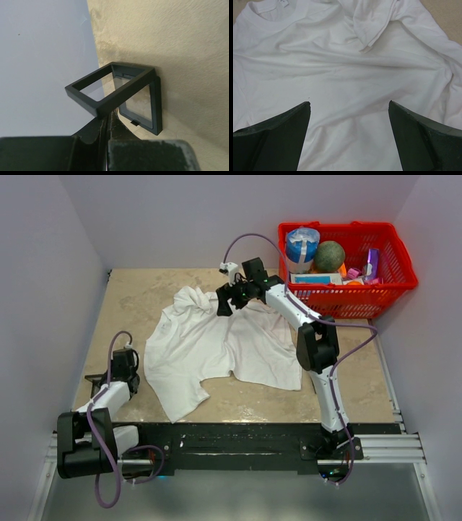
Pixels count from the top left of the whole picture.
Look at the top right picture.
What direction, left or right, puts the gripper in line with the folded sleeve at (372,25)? right
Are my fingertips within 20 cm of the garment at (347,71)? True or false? true
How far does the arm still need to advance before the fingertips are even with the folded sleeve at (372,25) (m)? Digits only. 0.127
